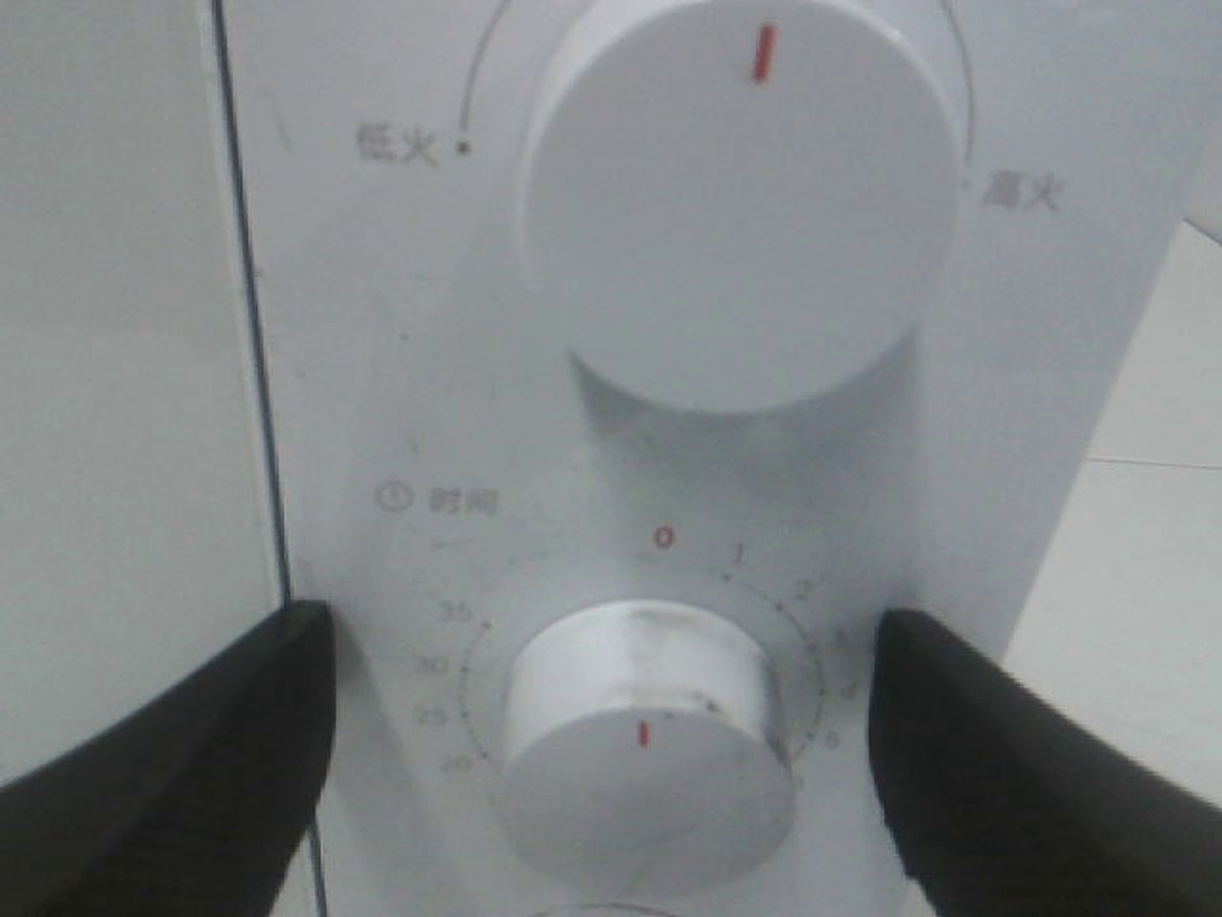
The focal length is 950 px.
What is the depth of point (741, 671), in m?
0.116
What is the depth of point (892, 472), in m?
0.110
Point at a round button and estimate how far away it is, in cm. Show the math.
Position in the image: (739, 172)
Endpoints: (516, 206), (957, 206)
Span in pixels = 957 - 516 = 441 px
Actual span ≈ 3.6 cm
Distance from the camera = focal length · actual span / span in pixels = 950 · 3.6 / 441 = 7.8 cm
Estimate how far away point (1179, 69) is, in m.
0.090
